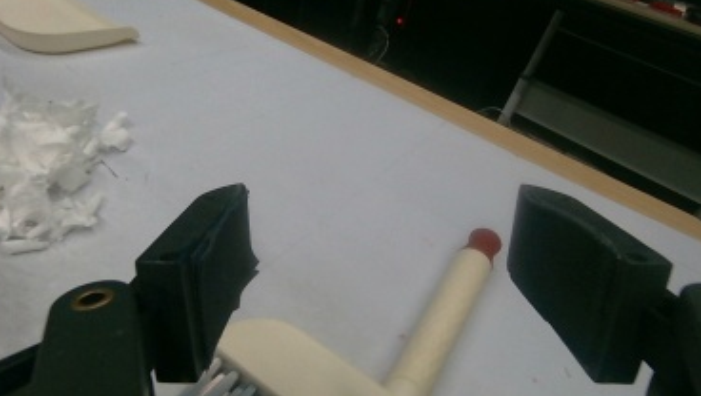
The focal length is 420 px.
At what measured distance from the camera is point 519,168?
39.3 cm

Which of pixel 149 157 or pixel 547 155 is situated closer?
pixel 149 157

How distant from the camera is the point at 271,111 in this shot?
374 mm

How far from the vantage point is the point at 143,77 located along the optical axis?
14.72 inches

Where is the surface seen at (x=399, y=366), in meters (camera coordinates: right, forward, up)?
(0.024, 0.206, -0.084)

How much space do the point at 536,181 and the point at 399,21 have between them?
5.740ft

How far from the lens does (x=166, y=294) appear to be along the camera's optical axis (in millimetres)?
67

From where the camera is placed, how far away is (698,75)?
4.129 ft

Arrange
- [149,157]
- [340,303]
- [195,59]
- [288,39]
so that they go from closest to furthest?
1. [340,303]
2. [149,157]
3. [195,59]
4. [288,39]

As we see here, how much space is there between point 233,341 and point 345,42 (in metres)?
1.743

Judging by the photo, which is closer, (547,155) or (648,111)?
(547,155)

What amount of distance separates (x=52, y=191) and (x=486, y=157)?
0.345 metres

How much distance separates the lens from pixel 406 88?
0.522m

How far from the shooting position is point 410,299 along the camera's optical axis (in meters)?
0.244

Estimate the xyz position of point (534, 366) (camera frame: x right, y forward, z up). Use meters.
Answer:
(0.101, 0.227, -0.093)

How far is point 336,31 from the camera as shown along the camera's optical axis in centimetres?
170.3

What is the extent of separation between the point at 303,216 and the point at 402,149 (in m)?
0.135

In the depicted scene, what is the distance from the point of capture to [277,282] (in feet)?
0.763

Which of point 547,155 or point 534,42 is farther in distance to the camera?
point 534,42

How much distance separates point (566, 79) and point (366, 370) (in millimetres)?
1560

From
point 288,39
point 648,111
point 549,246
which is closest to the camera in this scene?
point 549,246

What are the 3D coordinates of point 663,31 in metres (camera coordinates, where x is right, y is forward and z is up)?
(0.695, 0.917, 0.370)

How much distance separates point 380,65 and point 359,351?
190.0 cm
